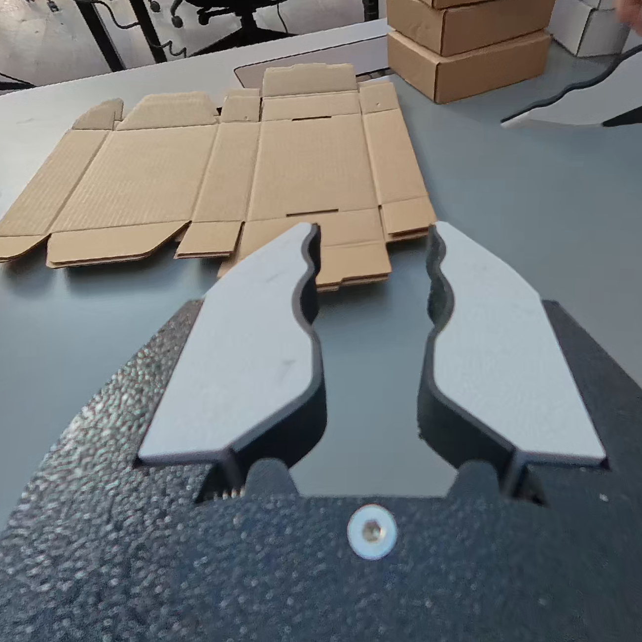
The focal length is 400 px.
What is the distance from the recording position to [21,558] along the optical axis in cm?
6.1

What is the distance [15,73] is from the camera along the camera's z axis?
227.3cm

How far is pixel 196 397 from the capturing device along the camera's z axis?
0.076m

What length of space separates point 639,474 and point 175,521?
6.5 cm

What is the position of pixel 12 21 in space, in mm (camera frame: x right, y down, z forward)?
(-2127, -2112, 2802)

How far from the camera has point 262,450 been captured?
0.071 metres

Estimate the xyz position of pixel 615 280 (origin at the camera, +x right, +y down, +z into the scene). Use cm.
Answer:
(19.5, -2.6, 23.6)

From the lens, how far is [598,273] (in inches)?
9.46

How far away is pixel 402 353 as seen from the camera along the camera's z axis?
233 millimetres

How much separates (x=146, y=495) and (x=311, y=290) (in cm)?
5.4

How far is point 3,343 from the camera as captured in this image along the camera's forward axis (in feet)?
0.914

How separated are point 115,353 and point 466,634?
0.256 meters

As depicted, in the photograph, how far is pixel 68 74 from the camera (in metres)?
2.202

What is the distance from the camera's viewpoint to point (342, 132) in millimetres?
357

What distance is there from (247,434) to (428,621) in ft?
0.117

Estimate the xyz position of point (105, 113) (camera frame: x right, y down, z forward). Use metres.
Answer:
(-0.209, -0.209, 0.399)
